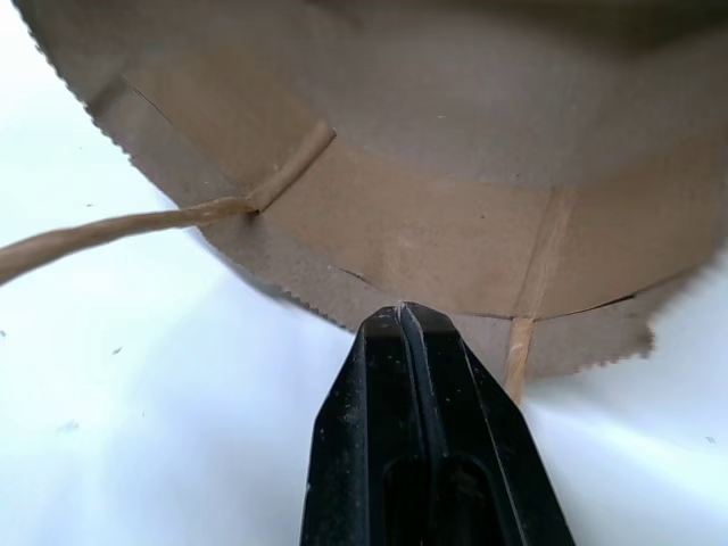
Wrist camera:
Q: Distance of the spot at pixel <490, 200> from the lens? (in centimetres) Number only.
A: 13.8
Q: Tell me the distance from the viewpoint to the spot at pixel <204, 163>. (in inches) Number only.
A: 5.1
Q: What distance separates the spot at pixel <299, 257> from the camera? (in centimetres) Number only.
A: 12.8
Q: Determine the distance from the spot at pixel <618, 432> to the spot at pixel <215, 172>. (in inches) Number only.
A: 5.0
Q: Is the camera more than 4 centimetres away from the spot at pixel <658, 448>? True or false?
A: True.
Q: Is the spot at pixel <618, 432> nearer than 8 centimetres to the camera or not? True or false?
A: False.
